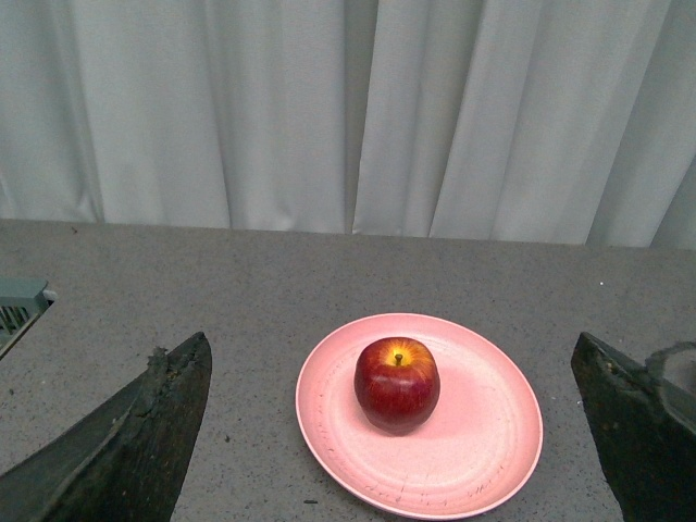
- the spot at (58, 153) distance from viewpoint (cm): 65.5
- depth difference (the spot at (286, 182) farther than the spot at (110, 301)) (cm): 12.9
- 3D dist the spot at (409, 164) to the spot at (424, 69) (cm): 13.5
- the spot at (409, 164) depth (from camera) (cm): 65.6
- estimated depth of the spot at (560, 107) (cm): 60.0
- camera-to-spot at (544, 95) distance (cm): 59.6
